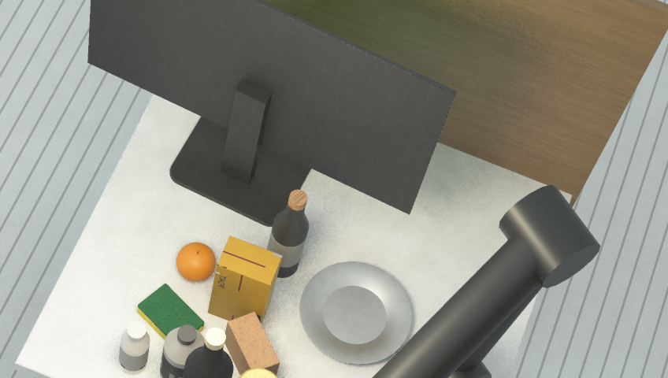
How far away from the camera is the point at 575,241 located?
263.1 centimetres

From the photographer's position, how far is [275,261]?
2.92m

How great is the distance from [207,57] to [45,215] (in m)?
1.04

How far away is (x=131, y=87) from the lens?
4065 mm

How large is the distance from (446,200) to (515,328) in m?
0.27

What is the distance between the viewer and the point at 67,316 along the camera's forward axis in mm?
3013

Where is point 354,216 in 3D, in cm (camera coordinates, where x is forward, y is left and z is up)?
(318.9, -3.7, -4.8)

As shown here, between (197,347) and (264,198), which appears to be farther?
(264,198)

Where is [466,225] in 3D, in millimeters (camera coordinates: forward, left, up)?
(3213, -237, -65)

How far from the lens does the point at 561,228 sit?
2638 mm

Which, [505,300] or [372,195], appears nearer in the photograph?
[505,300]

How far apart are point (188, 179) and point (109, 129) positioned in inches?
34.67

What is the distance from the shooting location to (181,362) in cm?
288.1

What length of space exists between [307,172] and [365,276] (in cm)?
22.6

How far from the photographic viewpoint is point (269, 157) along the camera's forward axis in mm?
3212

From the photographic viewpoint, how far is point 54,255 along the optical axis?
383.0cm

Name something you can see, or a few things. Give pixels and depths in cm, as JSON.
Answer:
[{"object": "bottle", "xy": [179, 350], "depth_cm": 287.3}, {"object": "monitor", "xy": [272, 101], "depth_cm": 297.9}]

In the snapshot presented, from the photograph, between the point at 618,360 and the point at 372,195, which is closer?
the point at 372,195
